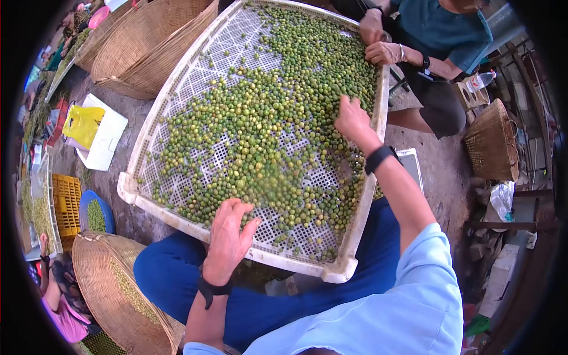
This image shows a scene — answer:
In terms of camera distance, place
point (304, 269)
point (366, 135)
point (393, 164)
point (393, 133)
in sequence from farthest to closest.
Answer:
point (393, 133) → point (304, 269) → point (366, 135) → point (393, 164)

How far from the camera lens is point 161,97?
349mm

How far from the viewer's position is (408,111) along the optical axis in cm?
47.7

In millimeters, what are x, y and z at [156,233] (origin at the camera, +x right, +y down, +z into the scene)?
(-566, 254, 600)

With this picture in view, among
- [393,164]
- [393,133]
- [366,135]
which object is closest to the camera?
[393,164]

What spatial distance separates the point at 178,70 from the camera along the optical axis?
36.2cm

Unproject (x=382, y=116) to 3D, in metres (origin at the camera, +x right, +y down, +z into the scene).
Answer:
(0.236, -0.146, 0.398)

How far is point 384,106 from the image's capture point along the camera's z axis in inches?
15.81

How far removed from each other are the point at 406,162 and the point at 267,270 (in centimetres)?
70.2

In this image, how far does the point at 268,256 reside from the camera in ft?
1.107

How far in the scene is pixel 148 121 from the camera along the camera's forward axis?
33.8 cm

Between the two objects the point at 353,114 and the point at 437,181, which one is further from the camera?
the point at 437,181

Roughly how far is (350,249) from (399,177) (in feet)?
0.613

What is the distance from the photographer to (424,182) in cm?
74.9

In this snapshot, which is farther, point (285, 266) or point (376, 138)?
point (285, 266)

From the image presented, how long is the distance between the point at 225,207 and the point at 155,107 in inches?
12.66

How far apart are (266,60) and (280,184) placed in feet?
1.131

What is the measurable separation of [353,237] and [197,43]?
654mm

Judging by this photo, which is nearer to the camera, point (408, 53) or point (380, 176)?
point (380, 176)

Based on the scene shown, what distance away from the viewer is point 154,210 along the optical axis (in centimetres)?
32.1

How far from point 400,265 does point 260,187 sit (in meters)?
0.305

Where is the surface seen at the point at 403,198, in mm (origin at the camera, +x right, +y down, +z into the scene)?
(191, 41, 259)

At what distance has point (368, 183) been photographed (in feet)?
1.229
